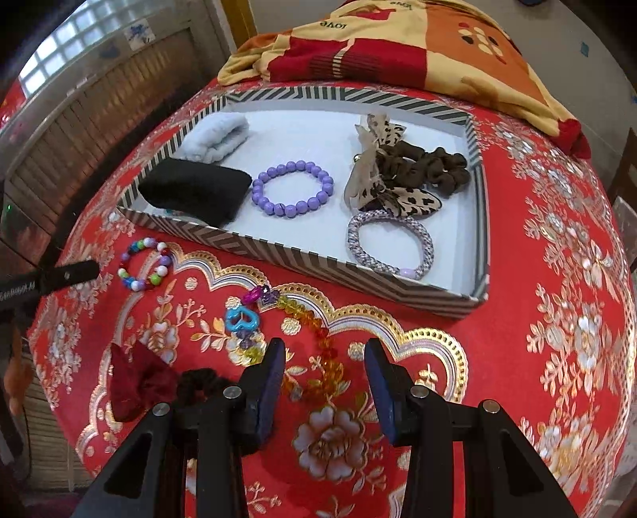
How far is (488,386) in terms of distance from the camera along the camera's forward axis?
0.394ft

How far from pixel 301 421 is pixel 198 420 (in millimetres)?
81

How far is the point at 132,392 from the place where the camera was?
124mm

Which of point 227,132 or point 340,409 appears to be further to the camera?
point 227,132

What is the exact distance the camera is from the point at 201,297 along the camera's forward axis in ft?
0.558

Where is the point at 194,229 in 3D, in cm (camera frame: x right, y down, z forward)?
(-9.1, -3.8, 15.7)

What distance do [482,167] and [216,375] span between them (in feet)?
0.785

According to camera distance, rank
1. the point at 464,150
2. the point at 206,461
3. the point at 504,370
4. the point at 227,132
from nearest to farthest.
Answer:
the point at 206,461, the point at 504,370, the point at 464,150, the point at 227,132

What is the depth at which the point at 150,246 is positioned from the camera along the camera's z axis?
19.6 cm

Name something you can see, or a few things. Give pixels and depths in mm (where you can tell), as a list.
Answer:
- pale blue band [216, 137]
- blue heart charm [240, 318]: 151 mm
- multicolour bead bracelet [145, 265]
- purple bead bracelet [292, 188]
- braided hair tie [388, 243]
- striped box [302, 255]: 133 mm

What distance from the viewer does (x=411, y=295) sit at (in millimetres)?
130

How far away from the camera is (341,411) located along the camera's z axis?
0.129 metres

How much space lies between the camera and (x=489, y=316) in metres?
0.138

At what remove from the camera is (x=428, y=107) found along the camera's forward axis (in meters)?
0.202

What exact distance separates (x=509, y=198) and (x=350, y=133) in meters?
0.178

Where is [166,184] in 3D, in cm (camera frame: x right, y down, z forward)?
(-13.8, -8.8, 17.5)

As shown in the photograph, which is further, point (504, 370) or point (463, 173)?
point (463, 173)

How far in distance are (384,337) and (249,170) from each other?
19.7cm
